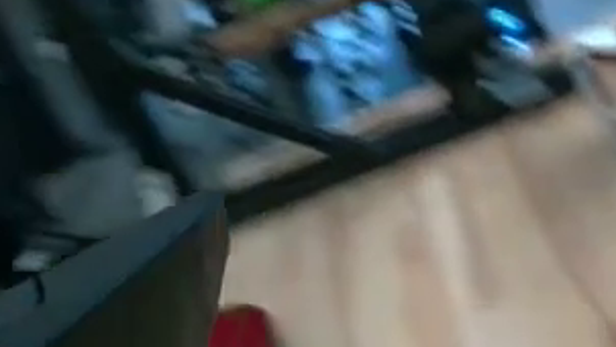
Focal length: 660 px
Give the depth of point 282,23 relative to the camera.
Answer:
178.6 cm
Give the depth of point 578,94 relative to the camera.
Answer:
73.8 cm
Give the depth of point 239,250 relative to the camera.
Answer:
78.2 cm
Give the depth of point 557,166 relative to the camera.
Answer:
63.8 cm
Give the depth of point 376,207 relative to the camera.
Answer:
72.7 cm
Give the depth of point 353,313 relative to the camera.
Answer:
59.3 cm
